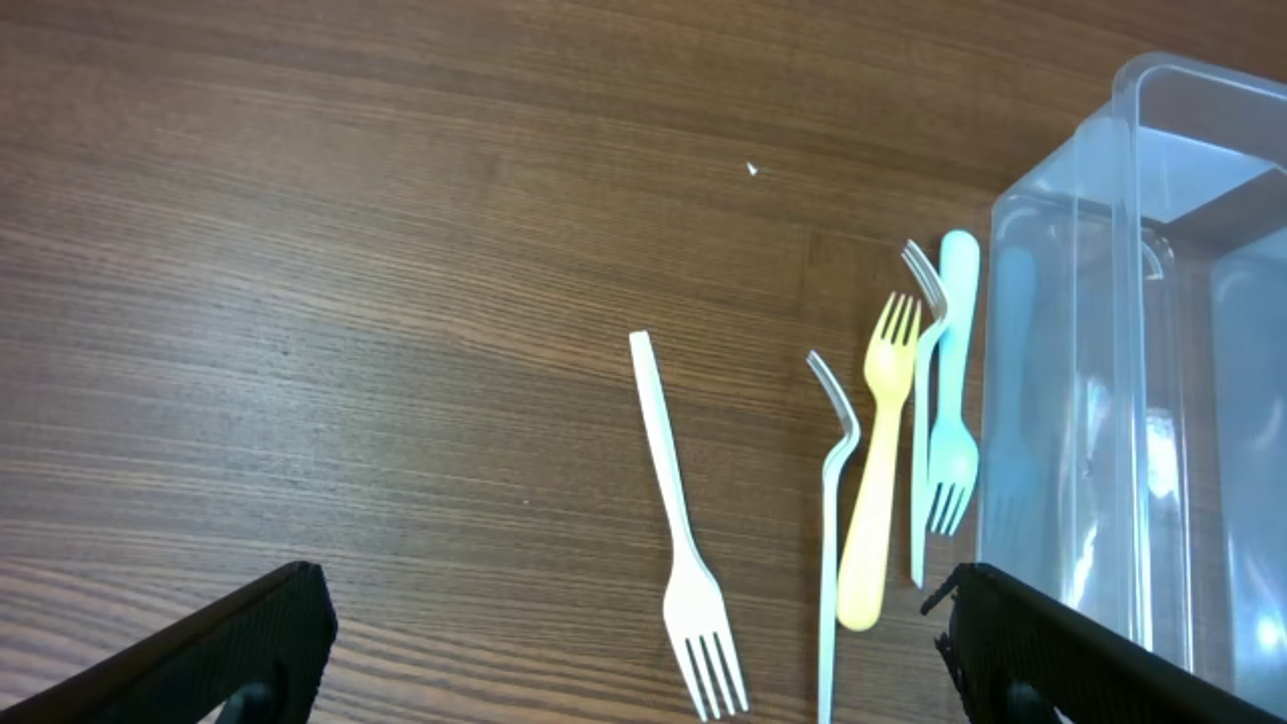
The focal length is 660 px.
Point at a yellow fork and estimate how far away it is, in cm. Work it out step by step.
Pixel: (891, 350)
Opposite edges: (854, 628), (898, 295)
Size in pixels = sqrt((898 - 854)^2 + (628 - 295)^2) = 336 px
Actual size ≈ 16.5 cm
Depth = focal length * actual size / size in pixels = 660 * 16.5 / 336 = 32.4 cm
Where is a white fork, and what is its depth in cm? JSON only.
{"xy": [694, 614], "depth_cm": 27.9}
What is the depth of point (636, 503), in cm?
29.2
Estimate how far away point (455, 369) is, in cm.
29.5
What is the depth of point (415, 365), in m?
0.293
